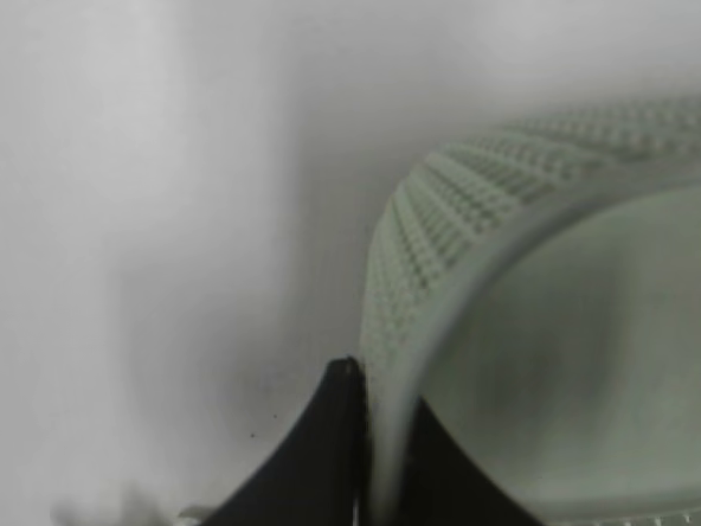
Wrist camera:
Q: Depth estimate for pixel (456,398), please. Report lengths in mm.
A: Somewhere near 170 mm.
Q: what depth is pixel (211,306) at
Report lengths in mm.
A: It's roughly 174 mm from the lens.
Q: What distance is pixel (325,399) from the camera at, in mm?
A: I'd estimate 99 mm.
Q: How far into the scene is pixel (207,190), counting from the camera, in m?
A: Maybe 0.162 m.
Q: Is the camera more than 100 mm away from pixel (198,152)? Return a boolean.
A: true
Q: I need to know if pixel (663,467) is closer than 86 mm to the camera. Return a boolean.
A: false
